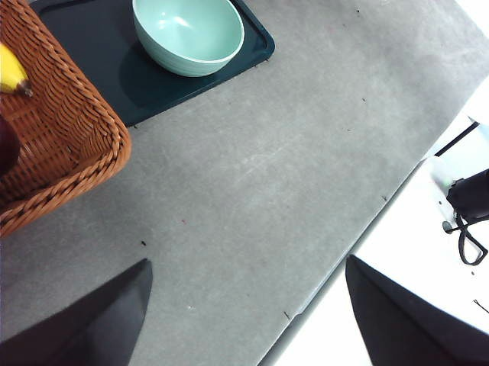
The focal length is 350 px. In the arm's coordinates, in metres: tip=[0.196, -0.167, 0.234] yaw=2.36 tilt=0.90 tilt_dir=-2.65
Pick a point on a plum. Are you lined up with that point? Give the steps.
Plum: pixel (7, 146)
Going straight down, the gripper lands at: (164, 327)
Error right in the picture ≈ -0.136 m
Error up in the picture ≈ 0.112 m
Picture right, in the arm's axes = (cos(yaw), sin(yaw)) = (cos(2.36), sin(2.36)) = (-0.710, 0.704)
Picture up, in the arm's axes = (-sin(yaw), cos(yaw)) = (-0.704, -0.710)
Move = error right · picture right + error up · picture up = -0.136 · (-0.710, 0.704) + 0.112 · (-0.704, -0.710) = (0.018, -0.175) m
New position = tip + move = (0.196, -0.167) + (0.018, -0.175) = (0.214, -0.342) m
Distance to move = √(0.018² + (-0.175)²) = 0.176 m
Lined up (within 0.02 m)? 0.176 ≥ 0.02, so no
